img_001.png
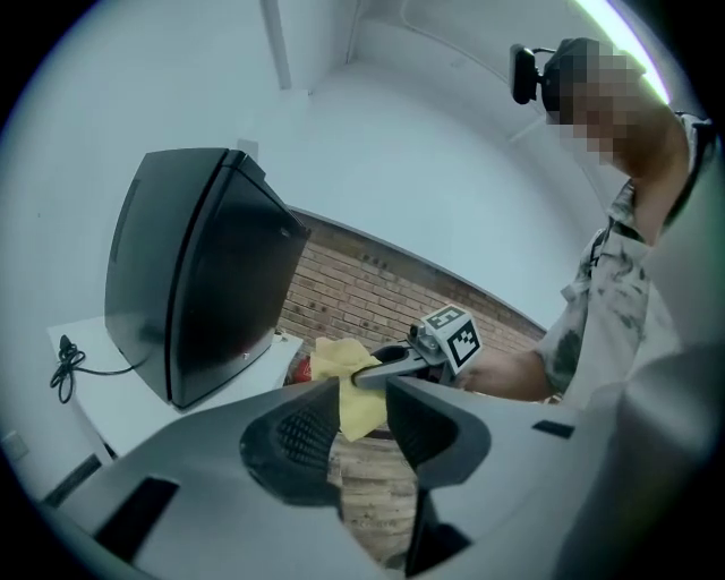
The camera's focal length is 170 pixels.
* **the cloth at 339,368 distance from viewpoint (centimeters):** 21
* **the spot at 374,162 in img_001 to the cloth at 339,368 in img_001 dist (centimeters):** 115
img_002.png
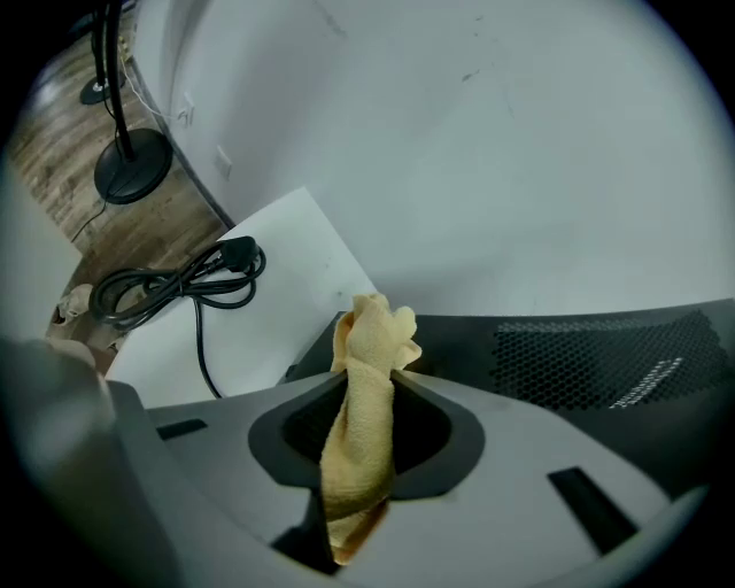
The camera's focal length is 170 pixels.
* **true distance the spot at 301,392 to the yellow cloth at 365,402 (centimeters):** 4
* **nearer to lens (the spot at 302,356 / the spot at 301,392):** spot at 301,392
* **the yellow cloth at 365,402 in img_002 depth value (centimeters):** 9
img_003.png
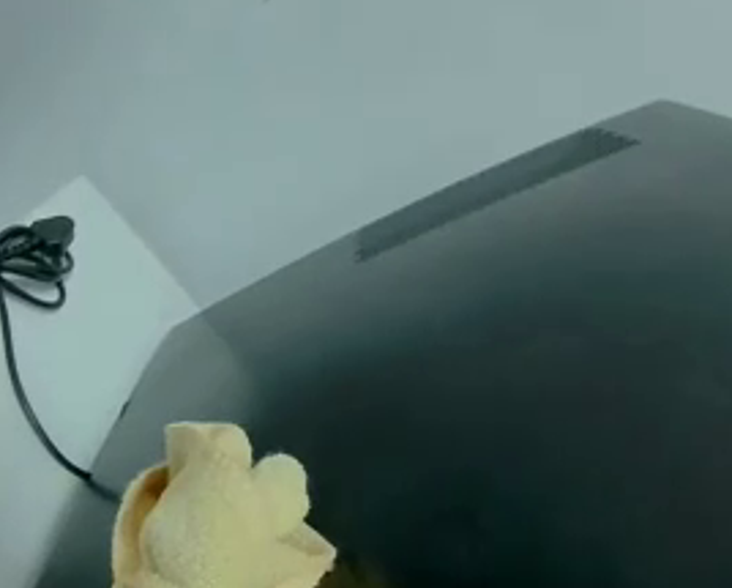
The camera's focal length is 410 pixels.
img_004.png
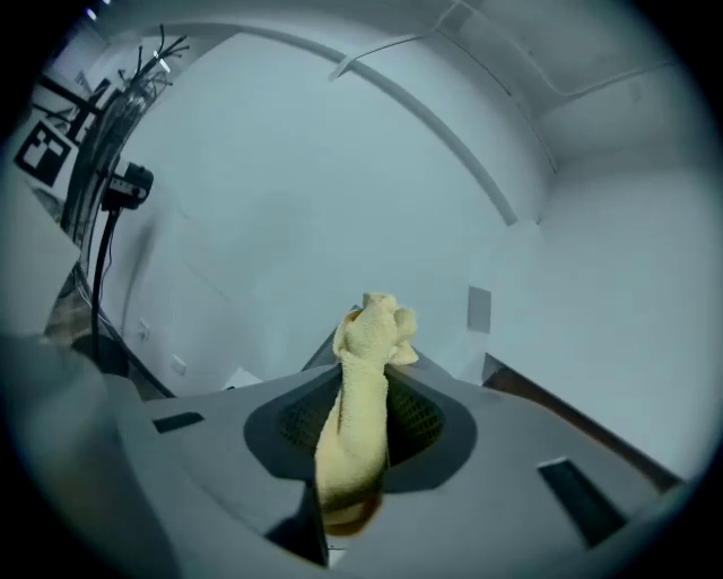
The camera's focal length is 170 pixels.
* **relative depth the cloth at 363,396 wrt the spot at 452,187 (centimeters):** -64
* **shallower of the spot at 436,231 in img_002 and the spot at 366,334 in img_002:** spot at 366,334 in img_002
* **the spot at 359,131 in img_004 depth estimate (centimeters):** 60
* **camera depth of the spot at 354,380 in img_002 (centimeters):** 9
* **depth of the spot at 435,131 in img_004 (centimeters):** 67
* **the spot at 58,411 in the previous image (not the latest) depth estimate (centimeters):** 22
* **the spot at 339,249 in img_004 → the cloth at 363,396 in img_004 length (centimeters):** 61
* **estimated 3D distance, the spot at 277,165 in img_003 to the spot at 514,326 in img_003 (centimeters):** 41
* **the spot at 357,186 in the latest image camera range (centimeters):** 63
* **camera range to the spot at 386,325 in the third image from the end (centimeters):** 11
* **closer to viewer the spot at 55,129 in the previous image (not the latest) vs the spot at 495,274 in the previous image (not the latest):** spot at 495,274 in the previous image (not the latest)
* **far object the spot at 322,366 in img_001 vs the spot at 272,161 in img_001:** spot at 272,161 in img_001
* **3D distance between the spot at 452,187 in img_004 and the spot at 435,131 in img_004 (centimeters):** 32
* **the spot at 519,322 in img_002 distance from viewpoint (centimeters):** 9
